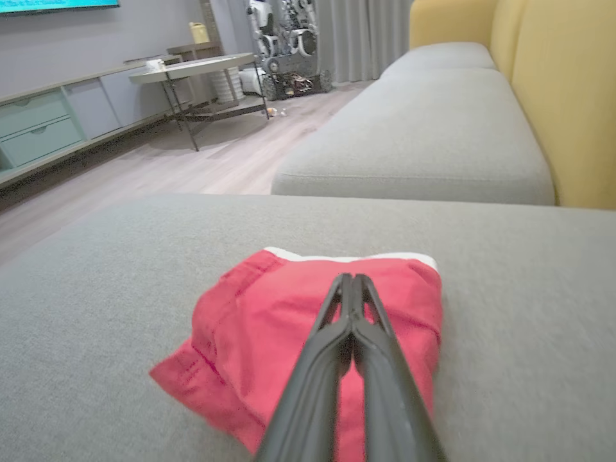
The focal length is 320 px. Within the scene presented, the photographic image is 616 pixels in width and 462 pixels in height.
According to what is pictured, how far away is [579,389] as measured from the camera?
168 millimetres

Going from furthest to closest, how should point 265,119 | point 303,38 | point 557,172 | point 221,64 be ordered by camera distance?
point 303,38
point 265,119
point 221,64
point 557,172

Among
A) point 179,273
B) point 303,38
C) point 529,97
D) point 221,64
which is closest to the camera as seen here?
point 179,273

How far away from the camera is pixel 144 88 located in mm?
2461

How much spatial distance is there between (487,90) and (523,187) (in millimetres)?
597

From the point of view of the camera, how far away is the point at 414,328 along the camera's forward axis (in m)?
0.193

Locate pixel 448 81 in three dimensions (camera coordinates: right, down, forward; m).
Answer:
(0.488, -0.520, 1.084)

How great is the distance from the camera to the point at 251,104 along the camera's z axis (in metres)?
3.213

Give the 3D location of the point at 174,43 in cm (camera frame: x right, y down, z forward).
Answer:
(-117.5, -165.9, 307.8)

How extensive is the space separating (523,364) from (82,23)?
3.101 metres

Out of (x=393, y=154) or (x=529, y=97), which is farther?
(x=529, y=97)

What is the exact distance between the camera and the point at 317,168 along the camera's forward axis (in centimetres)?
66.8

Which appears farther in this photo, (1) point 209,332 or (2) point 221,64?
(2) point 221,64

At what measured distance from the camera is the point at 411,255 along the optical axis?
256 millimetres

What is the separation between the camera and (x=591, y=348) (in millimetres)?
187

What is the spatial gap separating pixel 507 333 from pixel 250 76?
3.759 meters

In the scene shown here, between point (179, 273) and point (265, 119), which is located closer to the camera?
point (179, 273)

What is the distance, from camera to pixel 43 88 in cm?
191.9

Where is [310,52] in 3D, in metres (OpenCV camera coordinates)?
(0.040, -1.754, 3.263)

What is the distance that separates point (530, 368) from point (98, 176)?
239.1cm

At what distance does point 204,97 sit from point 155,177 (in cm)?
168.5

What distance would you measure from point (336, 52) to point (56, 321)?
3800 mm

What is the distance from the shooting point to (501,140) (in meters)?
0.621
